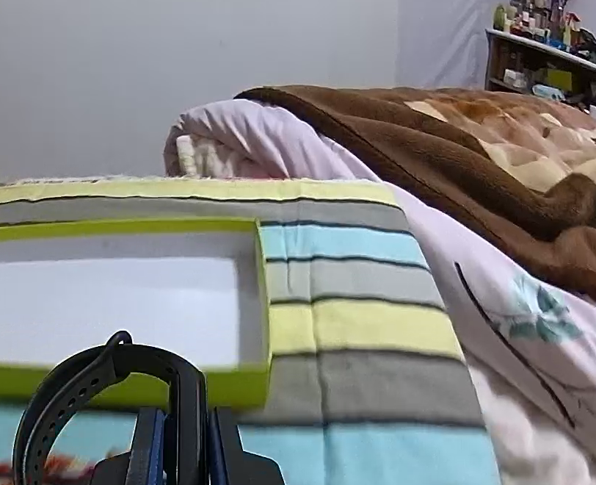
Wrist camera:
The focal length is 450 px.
> dist pixel column 336, row 334 to pixel column 415, row 68?
[A] 29 centimeters
[B] 54 centimeters
[C] 101 centimeters
[D] 187 centimeters
D
> Looking at this photo, is pixel column 261, row 107 farther from the camera than pixel column 336, row 334?
[A] Yes
[B] No
A
> Tell me: pixel column 415, row 68 or pixel column 163, row 2, which is nearer the camera?
[A] pixel column 415, row 68
[B] pixel column 163, row 2
B
> Guess how far pixel column 133, row 145 is from the lens.
[A] 135 centimeters
[B] 88 centimeters
A
> Give the depth of pixel column 283, row 446 relative to the camera.
[A] 21 centimeters
[B] 96 centimeters
[C] 45 centimeters
A
> How much is the distance from pixel column 256, row 3 to pixel column 283, row 446?
[A] 78 centimeters
[B] 146 centimeters
B
